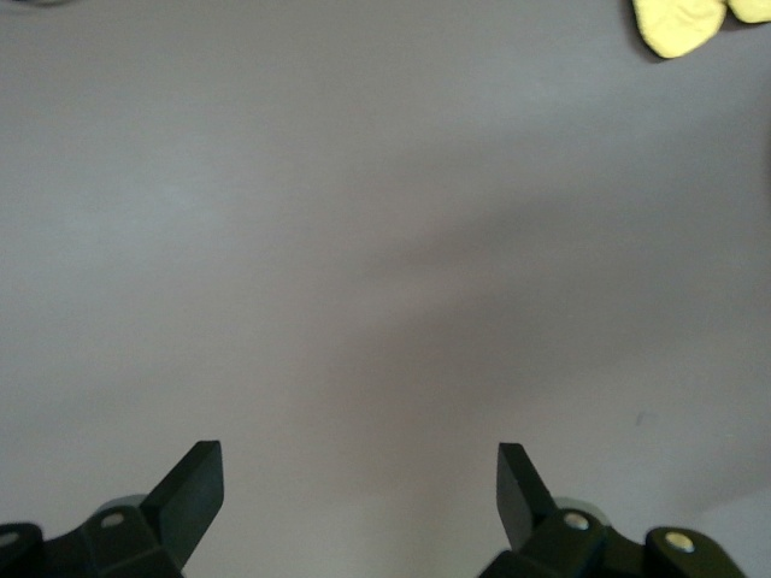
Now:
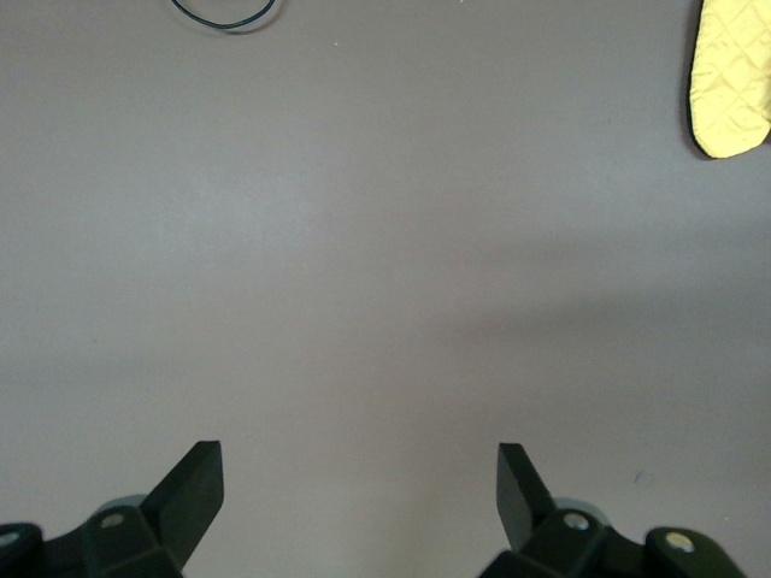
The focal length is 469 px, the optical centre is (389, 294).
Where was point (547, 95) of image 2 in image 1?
[469, 18]
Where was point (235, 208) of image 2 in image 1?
[122, 236]
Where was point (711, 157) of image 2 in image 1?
[664, 57]
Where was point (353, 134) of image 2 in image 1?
[245, 112]
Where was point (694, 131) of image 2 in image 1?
[642, 31]
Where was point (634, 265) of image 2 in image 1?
[600, 200]
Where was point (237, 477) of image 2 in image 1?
[215, 535]
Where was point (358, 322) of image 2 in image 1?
[308, 334]
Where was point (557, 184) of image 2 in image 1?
[500, 125]
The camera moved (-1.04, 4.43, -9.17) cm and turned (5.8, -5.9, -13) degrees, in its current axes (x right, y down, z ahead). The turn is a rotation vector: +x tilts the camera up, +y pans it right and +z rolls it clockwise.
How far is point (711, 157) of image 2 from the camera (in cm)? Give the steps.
In image 1: (664, 57)
Lens distortion: small
With the camera's turn undone = (664, 57) rotated by (-5.8, 5.9, 13) degrees = (764, 173)
Shift in x = 764 − 711 = 53 px
Pixels from centre = 764 − 389 = 375 px
Depth = (focal length × move right − pixels from centre × move ahead) ÷ shift = (469 × (-1.04) − 375 × (-9.17)) ÷ 53 = (-487.76 − (-3438.75)) ÷ 53 = 2950.99 ÷ 53 = 55.7 cm
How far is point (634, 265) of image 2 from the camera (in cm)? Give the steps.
In image 1: (600, 200)
Lens distortion: small
With the camera's turn undone = (600, 200) rotated by (-5.8, 5.9, 13) degrees = (670, 302)
Shift in y = 302 − 265 = 37 px
Pixels from centre = 302 − 294 = 8 px
Depth = (focal length × move down − pixels from centre × move ahead) ÷ shift = (469 × 4.43 − 8 × (-9.17)) ÷ 37 = (2077.67 − (-73.36)) ÷ 37 = 2151.03 ÷ 37 = 58.1 cm
